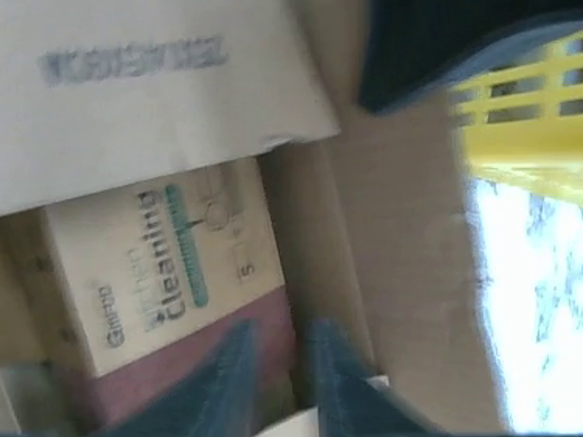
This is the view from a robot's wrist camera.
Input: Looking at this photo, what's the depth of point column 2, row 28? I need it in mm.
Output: The distance from the camera to point column 2, row 28 is 194 millimeters.
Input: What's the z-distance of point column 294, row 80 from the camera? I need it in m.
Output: In camera coordinates, point column 294, row 80 has a depth of 0.244 meters.
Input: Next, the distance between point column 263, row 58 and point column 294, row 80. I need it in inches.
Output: The 3D distance between point column 263, row 58 and point column 294, row 80 comes to 0.6 inches.
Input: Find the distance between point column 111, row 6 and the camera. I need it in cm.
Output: Seen from the camera, point column 111, row 6 lies at a depth of 20.9 centimeters.
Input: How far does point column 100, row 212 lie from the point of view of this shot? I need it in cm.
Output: Looking through the camera, point column 100, row 212 is about 20.7 centimeters away.
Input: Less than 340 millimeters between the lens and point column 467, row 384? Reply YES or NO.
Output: YES.
